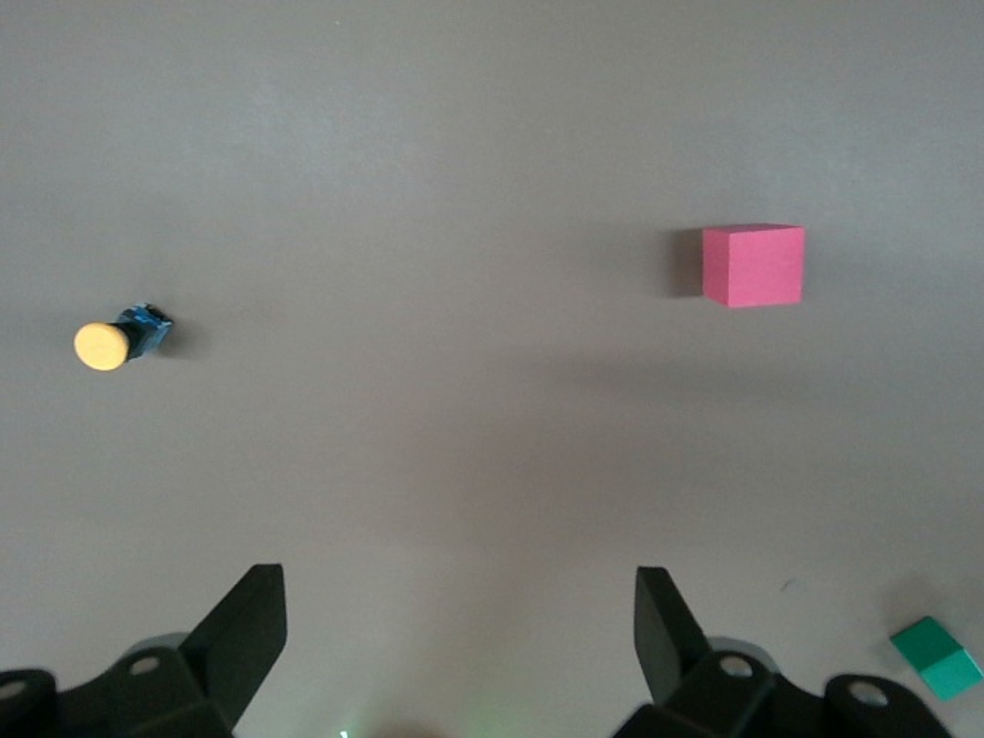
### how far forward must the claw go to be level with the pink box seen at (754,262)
~0.316 m

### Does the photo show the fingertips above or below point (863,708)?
above

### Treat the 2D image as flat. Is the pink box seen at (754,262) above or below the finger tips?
above

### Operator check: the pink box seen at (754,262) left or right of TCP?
right

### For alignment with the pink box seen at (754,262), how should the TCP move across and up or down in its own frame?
right by 0.213 m / up by 0.124 m

